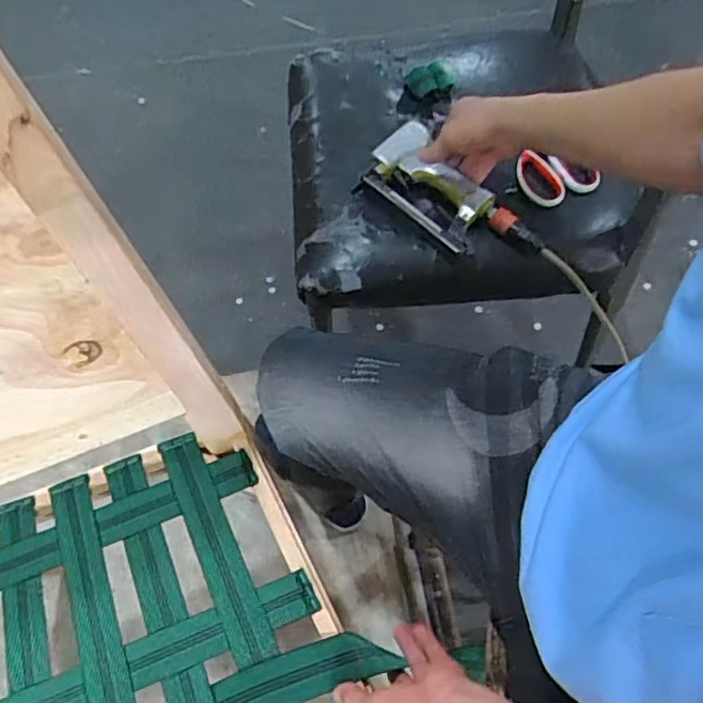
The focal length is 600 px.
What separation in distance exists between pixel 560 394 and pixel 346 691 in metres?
0.347

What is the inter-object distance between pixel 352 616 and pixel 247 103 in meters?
1.265

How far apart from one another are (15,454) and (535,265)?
63.9 cm

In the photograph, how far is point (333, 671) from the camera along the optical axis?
0.599 meters

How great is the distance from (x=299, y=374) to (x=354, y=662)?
297 millimetres

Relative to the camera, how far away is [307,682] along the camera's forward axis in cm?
59.7

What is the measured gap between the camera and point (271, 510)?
0.686m

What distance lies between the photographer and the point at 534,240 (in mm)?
751

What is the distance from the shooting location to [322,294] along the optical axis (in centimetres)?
78.3

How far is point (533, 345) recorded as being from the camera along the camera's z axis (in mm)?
1208

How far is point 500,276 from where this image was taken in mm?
784

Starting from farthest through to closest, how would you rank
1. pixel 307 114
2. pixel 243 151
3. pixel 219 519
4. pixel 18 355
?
pixel 243 151 → pixel 307 114 → pixel 219 519 → pixel 18 355

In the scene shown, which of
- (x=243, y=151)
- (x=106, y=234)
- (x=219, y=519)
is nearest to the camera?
(x=106, y=234)

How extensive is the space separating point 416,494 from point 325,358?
0.165 m

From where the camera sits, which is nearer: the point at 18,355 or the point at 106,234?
the point at 106,234

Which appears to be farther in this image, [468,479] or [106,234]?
[468,479]

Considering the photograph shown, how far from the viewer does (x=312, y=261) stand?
2.598 feet

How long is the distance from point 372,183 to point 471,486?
1.421 feet

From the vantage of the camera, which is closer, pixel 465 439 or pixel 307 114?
pixel 465 439

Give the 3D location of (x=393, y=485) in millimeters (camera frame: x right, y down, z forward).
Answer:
(41, 131, 586)

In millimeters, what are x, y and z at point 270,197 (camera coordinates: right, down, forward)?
(-206, -394, 1535)

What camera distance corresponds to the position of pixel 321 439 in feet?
2.026

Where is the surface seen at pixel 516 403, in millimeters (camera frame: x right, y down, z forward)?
(146, 46, 530)
